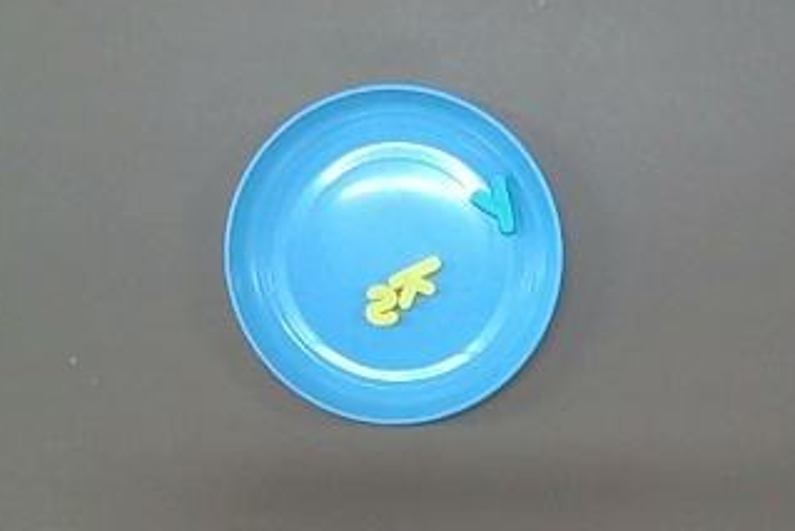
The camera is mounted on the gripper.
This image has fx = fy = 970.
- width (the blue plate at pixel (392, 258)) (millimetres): 196
